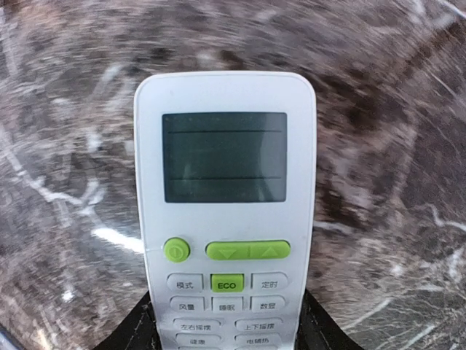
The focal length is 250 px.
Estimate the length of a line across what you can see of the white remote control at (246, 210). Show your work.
Physical size ≈ 5.2 cm
Edges: (139, 210), (313, 210)
Apparent size = 313 - 139 = 174 px
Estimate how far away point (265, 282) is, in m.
0.072
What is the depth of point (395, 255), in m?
0.109
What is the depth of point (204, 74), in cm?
6.6
